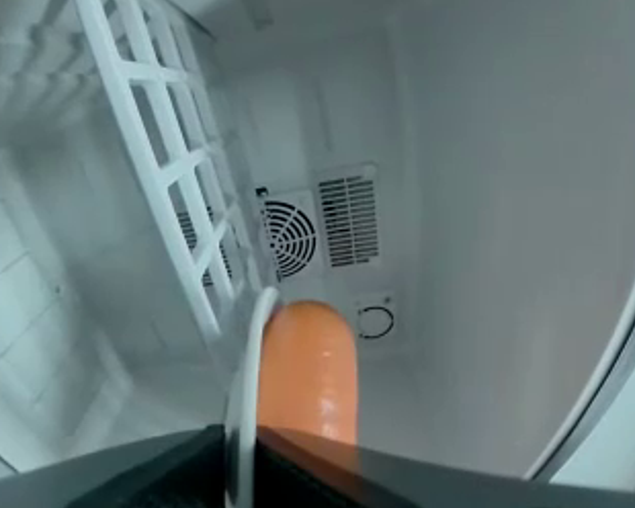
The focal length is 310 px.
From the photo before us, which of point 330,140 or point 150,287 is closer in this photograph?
point 330,140

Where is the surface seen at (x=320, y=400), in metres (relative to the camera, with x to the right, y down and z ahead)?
(0.003, 0.062, 0.126)

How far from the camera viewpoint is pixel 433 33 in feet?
0.647

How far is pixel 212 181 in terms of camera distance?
0.146 meters

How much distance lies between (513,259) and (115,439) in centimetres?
43.7

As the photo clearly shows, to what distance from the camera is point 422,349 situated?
0.339m

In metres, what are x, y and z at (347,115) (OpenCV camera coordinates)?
(0.029, -0.118, 0.262)

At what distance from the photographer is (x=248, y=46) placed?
222mm

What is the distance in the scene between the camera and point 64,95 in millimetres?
166

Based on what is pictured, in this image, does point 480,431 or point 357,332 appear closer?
point 480,431

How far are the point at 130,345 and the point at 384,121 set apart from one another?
396 millimetres

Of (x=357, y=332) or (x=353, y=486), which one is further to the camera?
(x=357, y=332)

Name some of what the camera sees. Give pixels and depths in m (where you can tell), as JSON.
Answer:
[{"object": "wire shelf", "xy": [173, 138]}, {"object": "carrot", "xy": [308, 422], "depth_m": 0.121}]

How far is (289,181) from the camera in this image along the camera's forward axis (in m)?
0.281

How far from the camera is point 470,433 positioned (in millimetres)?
232

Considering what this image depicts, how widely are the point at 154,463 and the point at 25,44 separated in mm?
164

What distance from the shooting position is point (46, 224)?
0.851 ft

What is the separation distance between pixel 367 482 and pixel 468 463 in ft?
0.766
